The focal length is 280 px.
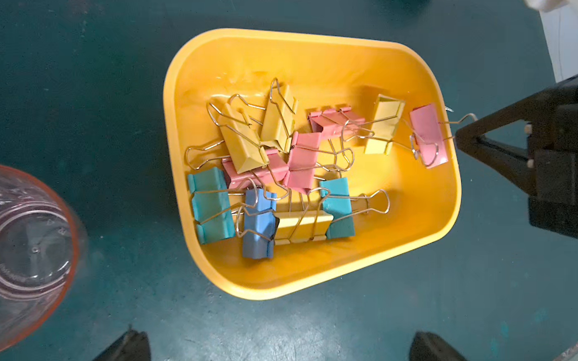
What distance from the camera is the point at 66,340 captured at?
0.171 meters

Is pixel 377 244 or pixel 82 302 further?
pixel 377 244

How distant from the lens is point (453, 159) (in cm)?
25.8

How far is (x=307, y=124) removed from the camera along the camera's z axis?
0.896 feet

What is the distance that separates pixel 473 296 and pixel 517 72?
0.346m

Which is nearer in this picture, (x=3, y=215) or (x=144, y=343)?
(x=144, y=343)

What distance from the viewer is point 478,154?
0.679 ft

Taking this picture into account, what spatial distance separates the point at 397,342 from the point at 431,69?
310 millimetres

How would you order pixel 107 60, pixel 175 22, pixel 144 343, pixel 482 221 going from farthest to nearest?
pixel 482 221 > pixel 175 22 > pixel 107 60 > pixel 144 343

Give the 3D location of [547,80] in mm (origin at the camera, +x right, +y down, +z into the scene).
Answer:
(444, -161, 502)

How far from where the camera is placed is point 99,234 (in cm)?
18.8

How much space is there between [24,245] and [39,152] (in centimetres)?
5.7

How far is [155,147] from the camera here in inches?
8.37

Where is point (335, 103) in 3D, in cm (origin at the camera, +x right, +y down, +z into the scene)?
(4.7, -7.3, 29.0)

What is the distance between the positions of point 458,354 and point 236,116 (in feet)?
0.644

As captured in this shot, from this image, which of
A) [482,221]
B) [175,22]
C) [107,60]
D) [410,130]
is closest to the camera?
[107,60]

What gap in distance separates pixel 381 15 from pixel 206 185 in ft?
0.952

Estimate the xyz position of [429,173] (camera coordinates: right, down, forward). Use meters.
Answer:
(0.136, -0.006, 0.276)

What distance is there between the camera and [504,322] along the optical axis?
1.172 ft

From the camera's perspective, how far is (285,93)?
0.245 m

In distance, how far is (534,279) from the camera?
0.399m

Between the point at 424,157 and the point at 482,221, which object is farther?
the point at 482,221

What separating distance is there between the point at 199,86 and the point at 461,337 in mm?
371
